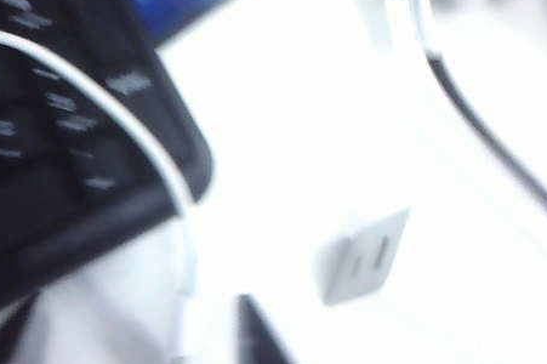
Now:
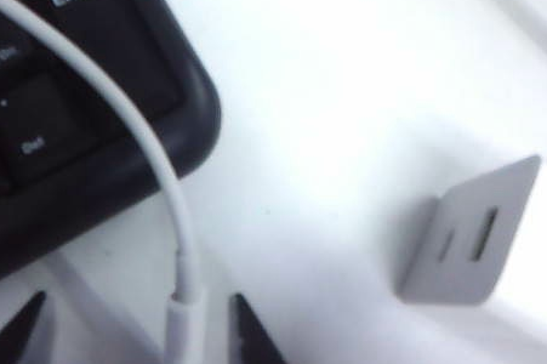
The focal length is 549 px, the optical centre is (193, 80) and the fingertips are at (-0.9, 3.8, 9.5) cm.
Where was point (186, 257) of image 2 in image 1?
[192, 263]
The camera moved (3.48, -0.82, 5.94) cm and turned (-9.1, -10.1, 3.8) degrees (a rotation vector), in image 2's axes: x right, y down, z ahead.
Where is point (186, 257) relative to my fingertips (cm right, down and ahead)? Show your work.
Same point in image 1: (192, 263)
Lens distortion: small
Corrected for the turn = (192, 263) rotated by (9.1, 10.1, -3.8) degrees = (297, 169)
Parallax in x = 297 − 186 = 111 px
Pixels from centre = 297 − 193 = 104 px
Depth = (focal length × move right − pixels from centre × move ahead) ÷ parallax = (549 × 3.48 − 104 × 5.94) ÷ 111 = (1910.52 − 617.76) ÷ 111 = 1292.76 ÷ 111 = 11.6 cm
Right of the camera = (x − centre x) × depth ÷ focal length = (186 − 193) × 11.6 ÷ 549 = -0.1 cm
Down from the camera = (y − centre y) × depth ÷ focal length = (257 − 80) × 11.6 ÷ 549 = 3.7 cm
Offset = (right, down, depth) − fingertips = (-0.1, 3.7, 11.6) − (-0.9, 3.8, 9.5) = (0.8, -0.1, 2.1) cm
Between the fingers? no
